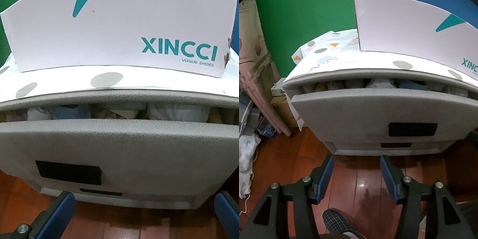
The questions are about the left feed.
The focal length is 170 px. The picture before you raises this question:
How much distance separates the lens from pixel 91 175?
0.770 feet

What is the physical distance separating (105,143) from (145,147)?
4.3cm

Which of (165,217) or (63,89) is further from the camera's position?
(165,217)

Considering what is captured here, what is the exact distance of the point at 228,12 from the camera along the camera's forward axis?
10.7 cm

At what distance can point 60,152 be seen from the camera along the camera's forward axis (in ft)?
0.681

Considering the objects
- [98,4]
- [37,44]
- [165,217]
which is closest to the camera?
[98,4]

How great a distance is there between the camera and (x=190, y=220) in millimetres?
459

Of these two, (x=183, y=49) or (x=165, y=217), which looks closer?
(x=183, y=49)

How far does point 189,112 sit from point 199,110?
14 millimetres

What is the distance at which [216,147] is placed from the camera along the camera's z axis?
0.154 m

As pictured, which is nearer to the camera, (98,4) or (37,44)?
(98,4)

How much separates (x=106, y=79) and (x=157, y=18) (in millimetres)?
84

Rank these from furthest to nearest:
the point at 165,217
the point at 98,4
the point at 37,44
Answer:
the point at 165,217, the point at 37,44, the point at 98,4

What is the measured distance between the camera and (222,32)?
12.4cm

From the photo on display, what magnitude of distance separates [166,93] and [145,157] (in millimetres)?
79

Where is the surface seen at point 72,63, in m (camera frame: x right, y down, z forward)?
(-0.067, -0.077, 0.215)

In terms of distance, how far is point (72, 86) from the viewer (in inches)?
7.01

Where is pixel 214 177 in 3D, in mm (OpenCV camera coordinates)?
(137, 81, 200)

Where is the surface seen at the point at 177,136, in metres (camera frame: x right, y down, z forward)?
(0.056, 0.015, 0.154)

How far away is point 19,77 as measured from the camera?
243mm

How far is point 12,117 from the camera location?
0.234m

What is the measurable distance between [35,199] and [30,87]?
1.937 ft

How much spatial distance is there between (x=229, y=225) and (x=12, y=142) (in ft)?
0.899
